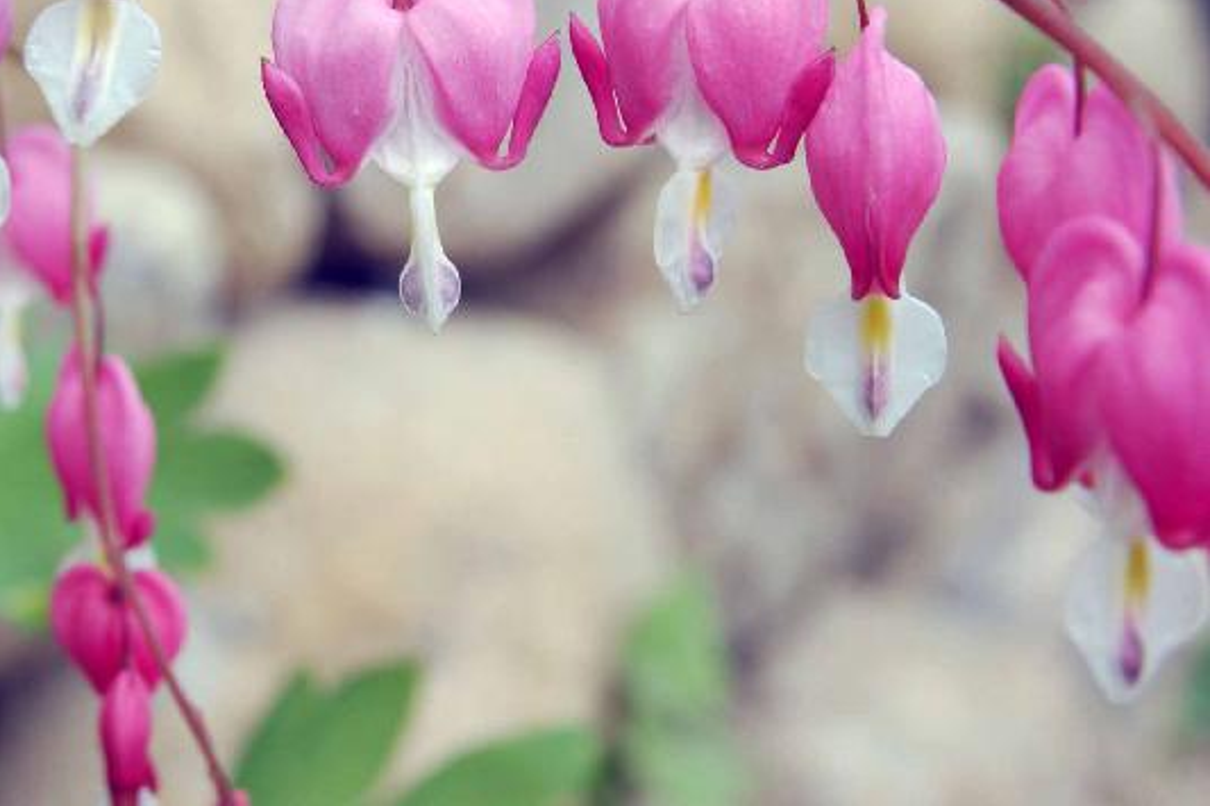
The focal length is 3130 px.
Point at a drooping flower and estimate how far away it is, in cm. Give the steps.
Position in the image: (875, 232)
Opposite edges: (875, 14), (875, 432)
Apparent size = 432 - 14 = 418 px
True size: about 3.1 cm
Depth = focal length * true size / apparent size = 3130 * 3.1 / 418 = 23.2 cm
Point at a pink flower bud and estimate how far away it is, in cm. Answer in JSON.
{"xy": [409, 76], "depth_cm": 23.9}
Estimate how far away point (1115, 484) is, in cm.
22.5
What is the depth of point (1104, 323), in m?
0.221
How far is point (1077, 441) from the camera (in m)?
0.223
